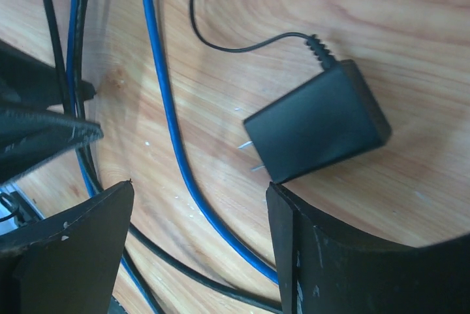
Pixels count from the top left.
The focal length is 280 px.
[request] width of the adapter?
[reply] roughly 3.4 cm
